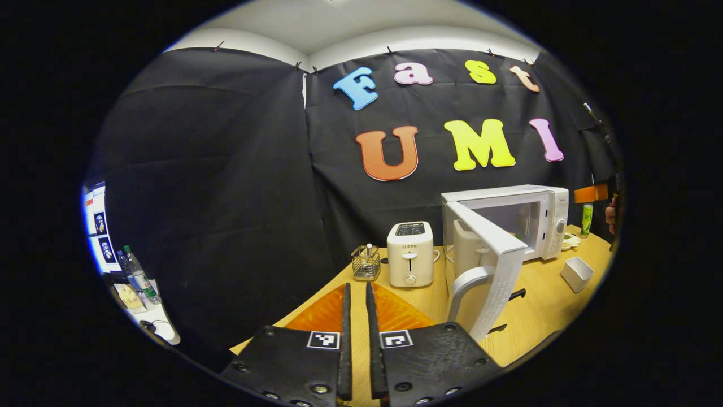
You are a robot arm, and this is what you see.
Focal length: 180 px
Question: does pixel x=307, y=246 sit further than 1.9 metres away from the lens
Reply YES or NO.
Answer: NO.

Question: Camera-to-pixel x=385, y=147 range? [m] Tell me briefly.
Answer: The scene depth at pixel x=385, y=147 is 0.826 metres.

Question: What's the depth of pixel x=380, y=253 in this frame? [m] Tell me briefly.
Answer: Measured from the camera, pixel x=380, y=253 is 0.710 metres away.

